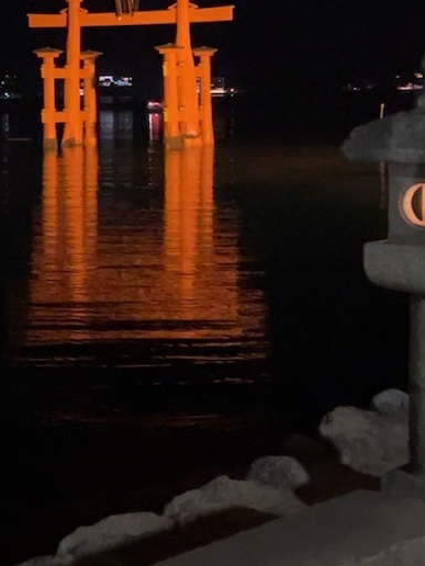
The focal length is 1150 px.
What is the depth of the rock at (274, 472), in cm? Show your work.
Opposite edges: (249, 466), (310, 481)
Actual size ≈ 28.8 cm
Size in the image = √((310 - 249)² + (481 - 466)²) = 63 px
Distance = focal length × actual size / size in the image = 1150 × 28.8 / 63 = 525.7 cm
